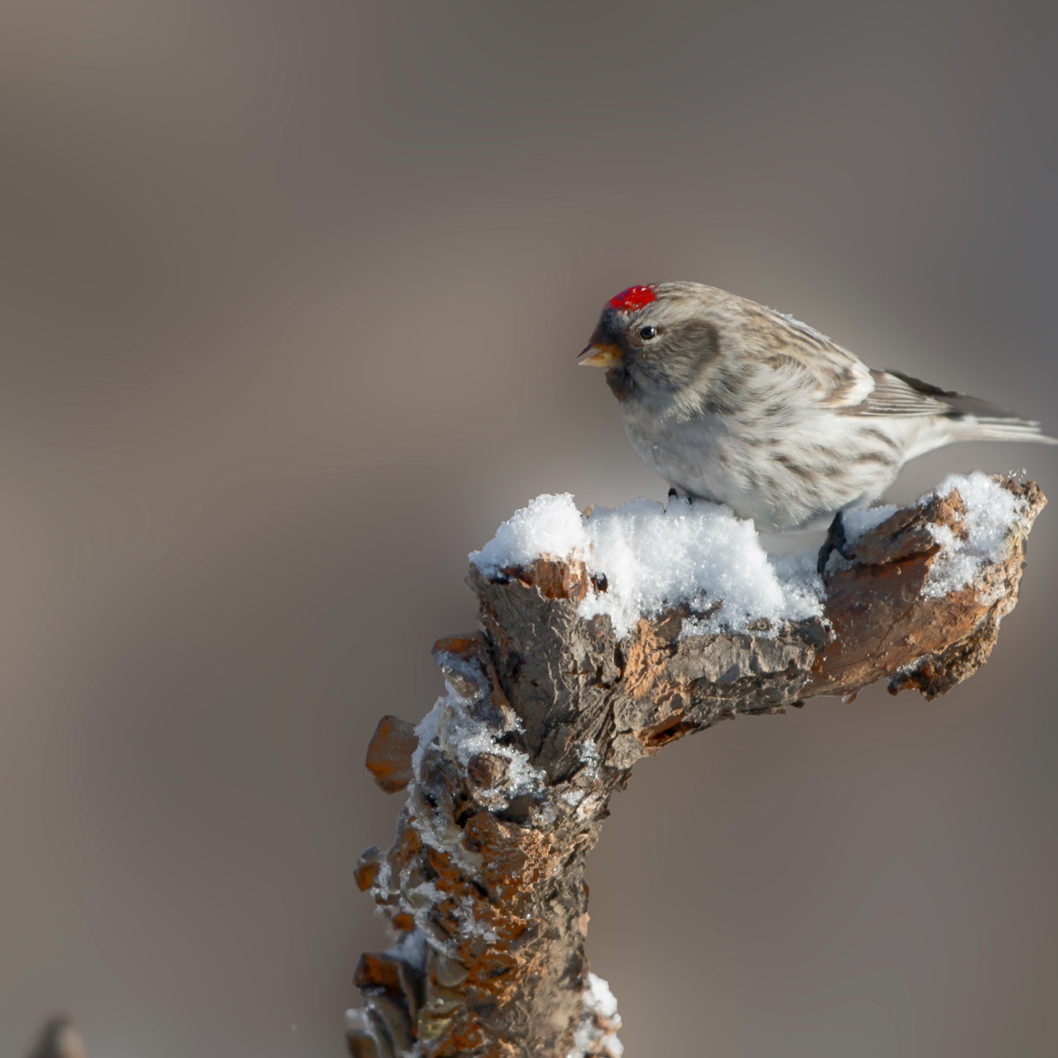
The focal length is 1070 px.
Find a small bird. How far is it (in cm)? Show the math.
Position in the image: (768, 405)
Edge pixels: (584, 353), (1054, 440)
Size in pixels = √((1054 - 584)² + (440 - 353)²) = 478 px
Actual size ≈ 12.0 cm
Distance from the camera = focal length · actual size / size in pixels = 1070 · 12.0 / 478 = 26.9 cm
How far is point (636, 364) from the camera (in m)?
0.27
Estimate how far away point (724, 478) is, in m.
0.27
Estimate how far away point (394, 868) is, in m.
0.23
